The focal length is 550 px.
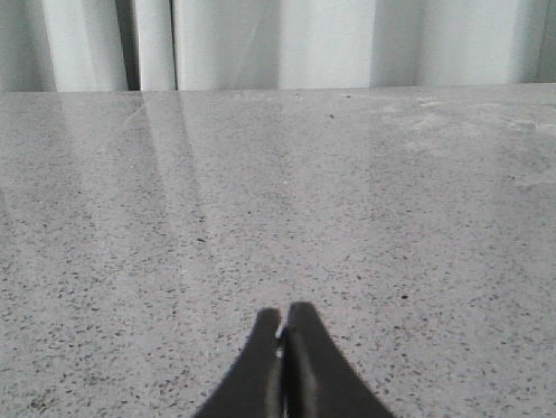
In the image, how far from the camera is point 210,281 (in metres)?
0.29

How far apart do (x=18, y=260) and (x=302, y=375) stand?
278mm

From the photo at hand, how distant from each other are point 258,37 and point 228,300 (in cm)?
43.9

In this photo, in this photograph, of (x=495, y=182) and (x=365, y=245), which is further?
(x=495, y=182)

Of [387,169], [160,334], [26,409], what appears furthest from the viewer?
[387,169]

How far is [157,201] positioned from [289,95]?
28.7 centimetres

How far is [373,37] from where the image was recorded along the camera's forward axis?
2.040 ft

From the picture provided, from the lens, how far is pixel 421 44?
64.6 cm

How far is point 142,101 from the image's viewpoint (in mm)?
622

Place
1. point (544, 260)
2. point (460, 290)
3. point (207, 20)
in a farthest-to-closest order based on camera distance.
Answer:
point (207, 20) > point (544, 260) > point (460, 290)

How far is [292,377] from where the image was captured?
3.63 inches

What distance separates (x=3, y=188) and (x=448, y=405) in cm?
34.4

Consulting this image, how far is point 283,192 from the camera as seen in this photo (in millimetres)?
391

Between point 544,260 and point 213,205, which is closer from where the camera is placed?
point 544,260

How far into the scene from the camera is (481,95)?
597 mm

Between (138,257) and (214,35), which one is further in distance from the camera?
(214,35)

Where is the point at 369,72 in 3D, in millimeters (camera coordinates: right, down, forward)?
(107, -160, 641)

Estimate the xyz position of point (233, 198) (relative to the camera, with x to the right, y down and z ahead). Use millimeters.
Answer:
(-31, -7, 384)

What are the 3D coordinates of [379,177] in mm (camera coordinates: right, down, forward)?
(76, -23, 408)

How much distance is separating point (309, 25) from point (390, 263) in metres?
0.41

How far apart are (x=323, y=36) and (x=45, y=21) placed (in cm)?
32.6

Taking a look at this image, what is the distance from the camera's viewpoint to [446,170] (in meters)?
0.41

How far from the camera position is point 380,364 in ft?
0.76
